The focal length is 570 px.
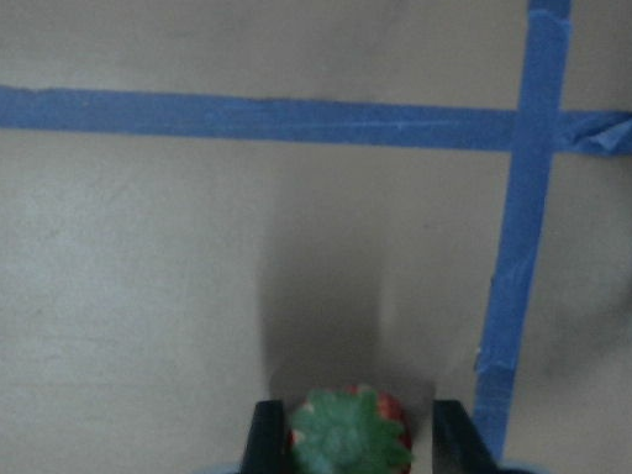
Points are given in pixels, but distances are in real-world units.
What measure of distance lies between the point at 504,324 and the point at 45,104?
126 mm

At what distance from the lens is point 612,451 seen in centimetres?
16.0

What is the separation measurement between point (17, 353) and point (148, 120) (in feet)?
0.237

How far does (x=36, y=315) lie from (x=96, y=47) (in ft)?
0.229

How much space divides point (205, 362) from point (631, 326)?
0.112 m

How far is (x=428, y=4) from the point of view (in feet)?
0.424

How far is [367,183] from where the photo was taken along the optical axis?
140 mm

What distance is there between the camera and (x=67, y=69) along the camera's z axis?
13.3 cm

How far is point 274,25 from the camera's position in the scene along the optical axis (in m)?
0.130

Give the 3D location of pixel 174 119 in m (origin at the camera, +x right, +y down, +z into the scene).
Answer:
(-0.034, -0.028, 0.136)

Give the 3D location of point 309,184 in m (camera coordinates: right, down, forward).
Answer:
(-0.002, -0.013, 0.140)

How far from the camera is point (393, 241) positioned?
0.144 m

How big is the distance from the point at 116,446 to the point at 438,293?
0.098m

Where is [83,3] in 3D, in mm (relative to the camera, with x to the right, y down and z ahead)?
(-53, -53, 129)

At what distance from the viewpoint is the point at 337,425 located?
5.61 inches

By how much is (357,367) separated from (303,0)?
93 millimetres

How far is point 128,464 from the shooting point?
161mm

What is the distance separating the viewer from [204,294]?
0.484 feet
